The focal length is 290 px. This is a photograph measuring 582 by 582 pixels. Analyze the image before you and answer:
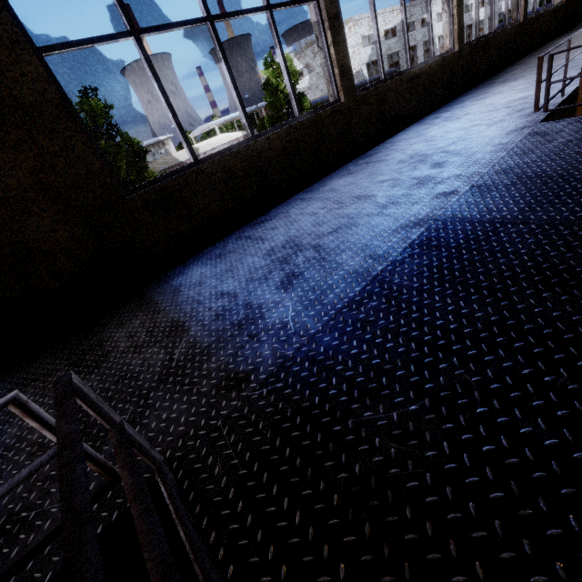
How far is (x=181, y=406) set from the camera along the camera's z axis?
5.26 ft

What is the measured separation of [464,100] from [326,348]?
7443 mm

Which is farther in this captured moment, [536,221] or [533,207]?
[533,207]

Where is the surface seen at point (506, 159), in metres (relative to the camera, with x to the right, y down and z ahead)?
(2.14, -1.31, 2.90)

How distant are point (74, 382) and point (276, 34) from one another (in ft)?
15.6

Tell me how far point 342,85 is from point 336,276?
4.08 m

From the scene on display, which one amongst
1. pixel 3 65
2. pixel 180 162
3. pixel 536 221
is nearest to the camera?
pixel 536 221

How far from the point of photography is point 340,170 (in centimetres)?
488

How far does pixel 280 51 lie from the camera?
3953mm

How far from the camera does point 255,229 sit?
3.79 meters

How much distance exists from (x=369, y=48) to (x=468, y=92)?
37347 mm

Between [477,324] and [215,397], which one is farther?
[215,397]

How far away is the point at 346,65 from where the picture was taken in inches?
183

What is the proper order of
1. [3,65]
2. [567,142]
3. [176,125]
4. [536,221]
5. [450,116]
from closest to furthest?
[536,221] < [3,65] < [567,142] < [176,125] < [450,116]

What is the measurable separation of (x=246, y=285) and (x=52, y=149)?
7.25 ft

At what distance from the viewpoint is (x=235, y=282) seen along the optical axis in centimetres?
268

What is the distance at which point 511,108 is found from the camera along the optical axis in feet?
14.5

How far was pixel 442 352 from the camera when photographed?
1.32 m

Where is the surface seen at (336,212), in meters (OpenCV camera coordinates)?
(0.52, -0.89, 3.29)

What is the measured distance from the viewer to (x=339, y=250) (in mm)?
2494

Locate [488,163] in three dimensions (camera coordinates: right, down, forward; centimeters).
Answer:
(202, -130, 297)

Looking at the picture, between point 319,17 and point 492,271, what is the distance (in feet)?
15.4

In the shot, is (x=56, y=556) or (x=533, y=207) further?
(x=533, y=207)
